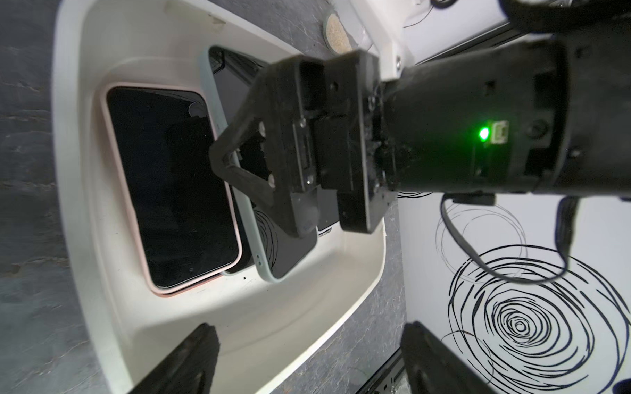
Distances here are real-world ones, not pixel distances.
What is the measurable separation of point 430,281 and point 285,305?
528 mm

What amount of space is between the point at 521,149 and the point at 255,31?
0.688 ft

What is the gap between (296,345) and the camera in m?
0.225

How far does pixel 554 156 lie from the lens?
0.077 meters

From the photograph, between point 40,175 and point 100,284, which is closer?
point 100,284

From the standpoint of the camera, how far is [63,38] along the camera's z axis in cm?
10.8

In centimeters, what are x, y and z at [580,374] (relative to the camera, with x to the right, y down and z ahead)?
(54.1, 33.9, 48.7)

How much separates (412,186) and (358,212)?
0.032 m

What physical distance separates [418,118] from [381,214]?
0.130 ft

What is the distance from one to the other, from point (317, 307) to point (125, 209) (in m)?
0.236

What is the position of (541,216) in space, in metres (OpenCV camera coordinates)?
(0.517, 0.043, 0.549)

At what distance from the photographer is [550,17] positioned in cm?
8.1

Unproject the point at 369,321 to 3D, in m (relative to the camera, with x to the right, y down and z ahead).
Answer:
(0.108, 0.236, 0.472)

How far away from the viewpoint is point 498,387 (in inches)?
21.93

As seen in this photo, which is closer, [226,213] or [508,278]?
[226,213]

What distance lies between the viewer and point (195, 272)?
0.183 meters

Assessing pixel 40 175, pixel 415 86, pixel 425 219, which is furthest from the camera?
pixel 425 219

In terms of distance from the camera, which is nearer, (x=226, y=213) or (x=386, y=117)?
(x=386, y=117)

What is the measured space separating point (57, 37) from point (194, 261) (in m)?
0.143

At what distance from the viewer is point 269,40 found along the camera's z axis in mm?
213

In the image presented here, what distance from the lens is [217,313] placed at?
0.227m

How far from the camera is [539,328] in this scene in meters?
0.529

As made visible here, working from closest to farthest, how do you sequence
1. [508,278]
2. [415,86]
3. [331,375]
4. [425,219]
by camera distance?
[415,86]
[331,375]
[508,278]
[425,219]
